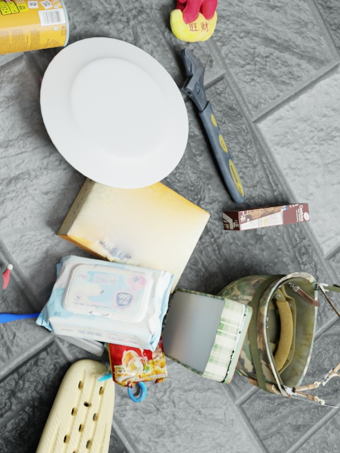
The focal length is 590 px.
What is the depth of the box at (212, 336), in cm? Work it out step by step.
Edge pixels: (219, 296), (197, 374)
True size ≈ 12.2 cm
Size in pixels = √((219 - 197)² + (374 - 296)²) = 81 px
Distance from the camera = focal length × true size / size in pixels = 590 × 12.2 / 81 = 88.9 cm
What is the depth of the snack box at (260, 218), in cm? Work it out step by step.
Edge pixels: (222, 222), (308, 212)
True size ≈ 15.0 cm
Size in pixels = √((308 - 222)² + (222 - 212)²) = 87 px
Distance from the camera = focal length × true size / size in pixels = 590 × 15.0 / 87 = 101.7 cm
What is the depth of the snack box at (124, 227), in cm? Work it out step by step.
Edge pixels: (77, 194), (192, 251)
True size ≈ 19.9 cm
Size in pixels = √((192 - 77)² + (251 - 194)²) = 128 px
Distance from the camera = focal length × true size / size in pixels = 590 × 19.9 / 128 = 91.7 cm
